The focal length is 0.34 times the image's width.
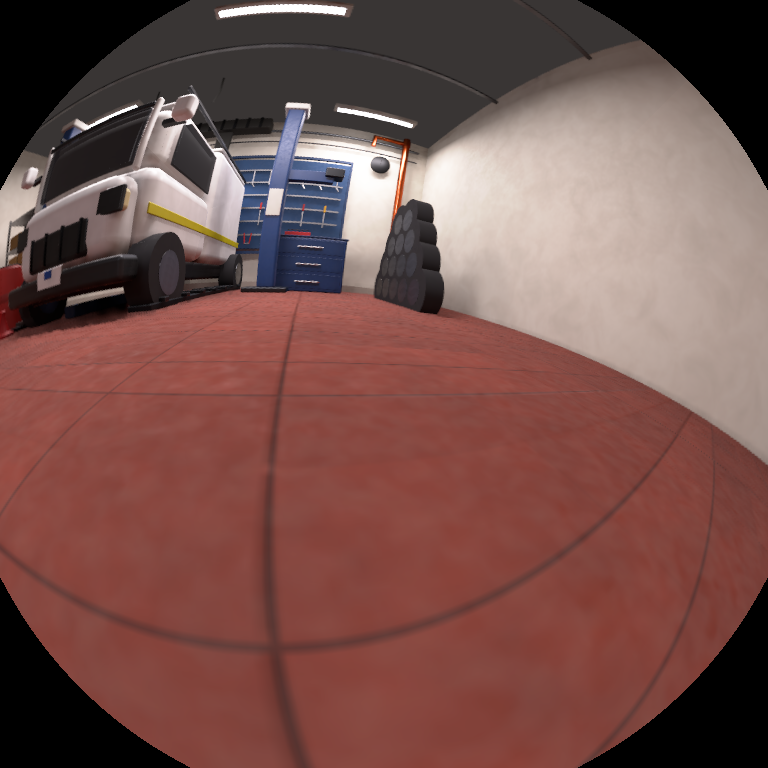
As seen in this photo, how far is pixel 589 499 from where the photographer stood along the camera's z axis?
272 millimetres

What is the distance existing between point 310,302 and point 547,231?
8.933 ft

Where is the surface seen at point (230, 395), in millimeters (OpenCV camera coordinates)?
(-294, 22, 437)

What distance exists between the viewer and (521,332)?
2.68 meters

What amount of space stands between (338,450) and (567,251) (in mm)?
2959

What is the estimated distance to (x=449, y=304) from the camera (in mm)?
4264

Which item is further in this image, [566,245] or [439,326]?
[566,245]

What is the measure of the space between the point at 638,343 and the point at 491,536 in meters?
2.36

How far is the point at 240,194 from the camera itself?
324.1 centimetres

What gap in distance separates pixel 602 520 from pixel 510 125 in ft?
15.52

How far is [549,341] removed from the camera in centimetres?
236.7

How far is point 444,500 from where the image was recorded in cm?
27.7

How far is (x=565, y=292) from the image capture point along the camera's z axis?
6.888ft

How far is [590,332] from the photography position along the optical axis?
6.126 ft

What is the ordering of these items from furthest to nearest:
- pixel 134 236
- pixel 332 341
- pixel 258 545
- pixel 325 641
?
pixel 134 236
pixel 332 341
pixel 258 545
pixel 325 641

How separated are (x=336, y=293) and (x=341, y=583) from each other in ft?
14.83

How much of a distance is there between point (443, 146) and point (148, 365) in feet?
21.14

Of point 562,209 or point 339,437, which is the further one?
point 562,209

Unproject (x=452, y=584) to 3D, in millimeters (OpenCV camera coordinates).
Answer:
(60, 176, 174)

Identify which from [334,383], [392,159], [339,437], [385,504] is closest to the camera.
[385,504]

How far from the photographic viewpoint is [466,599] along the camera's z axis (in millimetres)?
159

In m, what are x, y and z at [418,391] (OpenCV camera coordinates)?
(0.078, 0.017, 0.582)

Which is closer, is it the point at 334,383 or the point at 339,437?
the point at 339,437
